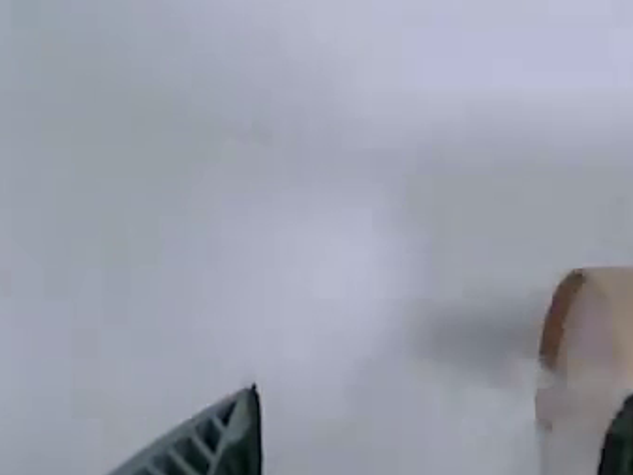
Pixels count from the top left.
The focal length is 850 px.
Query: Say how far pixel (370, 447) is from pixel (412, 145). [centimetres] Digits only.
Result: 8.1
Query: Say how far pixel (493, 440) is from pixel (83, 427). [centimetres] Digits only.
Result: 11.8
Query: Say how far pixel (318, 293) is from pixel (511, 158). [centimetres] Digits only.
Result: 6.2
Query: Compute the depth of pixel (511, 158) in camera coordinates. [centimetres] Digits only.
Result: 21.7
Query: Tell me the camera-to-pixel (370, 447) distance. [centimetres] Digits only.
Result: 22.5
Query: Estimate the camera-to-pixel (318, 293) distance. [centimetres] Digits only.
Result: 23.0
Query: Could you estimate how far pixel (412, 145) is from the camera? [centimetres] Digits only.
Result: 22.4
